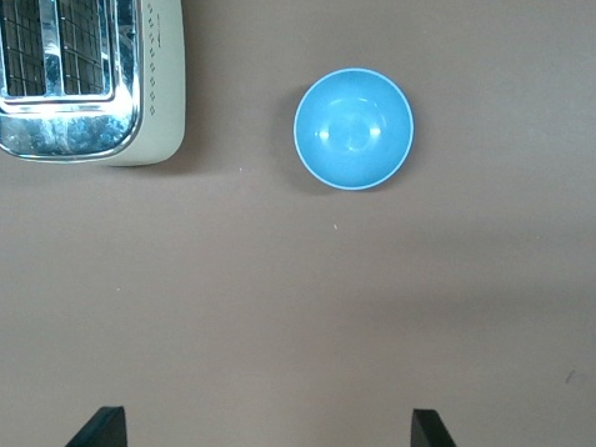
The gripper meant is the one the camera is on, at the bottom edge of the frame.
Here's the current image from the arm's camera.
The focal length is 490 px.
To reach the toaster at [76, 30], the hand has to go left.
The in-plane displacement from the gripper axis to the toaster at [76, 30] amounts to 19.6 cm left and 24.5 cm up.
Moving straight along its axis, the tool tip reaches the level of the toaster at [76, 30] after 30.2 cm.
